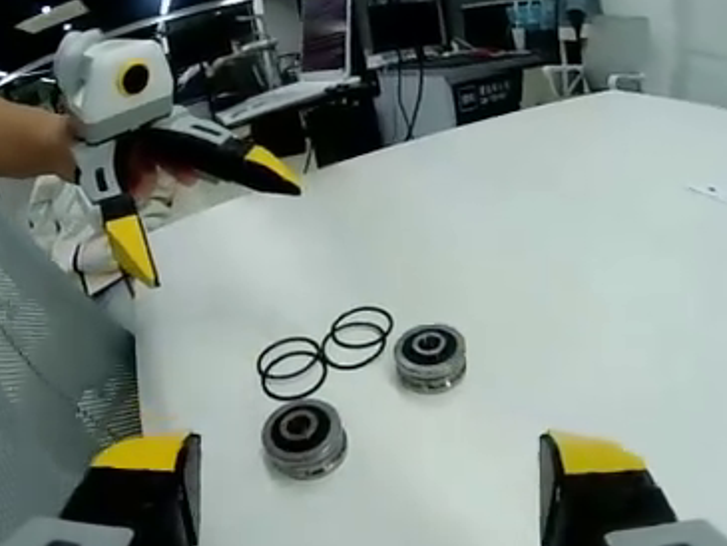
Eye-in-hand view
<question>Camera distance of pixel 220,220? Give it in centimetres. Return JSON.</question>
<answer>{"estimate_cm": 53.4}</answer>
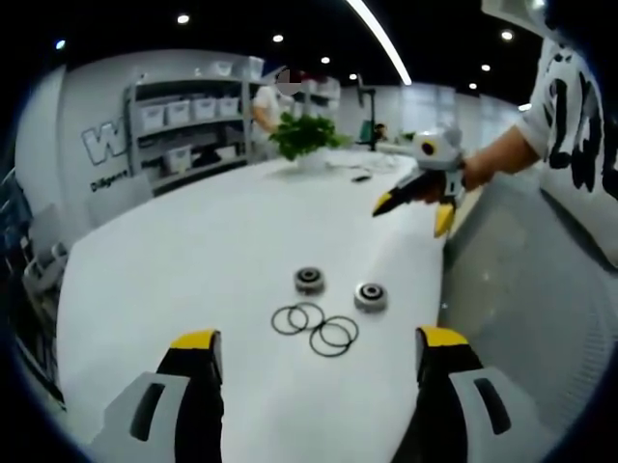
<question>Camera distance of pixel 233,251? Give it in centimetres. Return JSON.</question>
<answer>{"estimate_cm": 37.1}</answer>
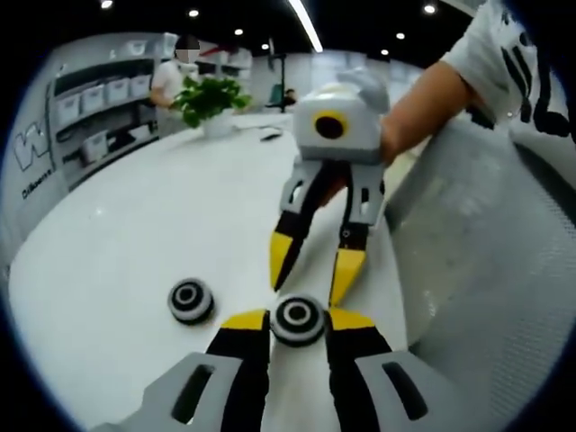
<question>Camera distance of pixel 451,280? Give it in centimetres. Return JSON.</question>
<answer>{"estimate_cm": 14.6}</answer>
